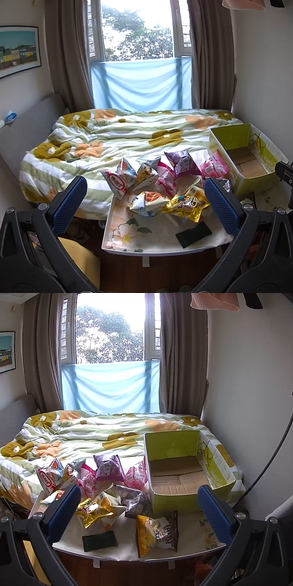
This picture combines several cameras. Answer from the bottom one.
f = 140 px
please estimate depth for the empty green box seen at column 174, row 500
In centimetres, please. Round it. That's 29 centimetres.
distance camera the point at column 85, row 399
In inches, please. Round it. It's 59 inches away.
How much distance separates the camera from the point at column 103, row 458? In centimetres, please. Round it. About 45 centimetres from the camera.
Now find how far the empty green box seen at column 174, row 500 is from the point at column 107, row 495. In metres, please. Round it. Around 0.17 metres.
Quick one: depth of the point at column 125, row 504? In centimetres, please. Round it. Roughly 33 centimetres.
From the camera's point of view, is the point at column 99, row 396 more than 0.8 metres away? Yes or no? Yes.
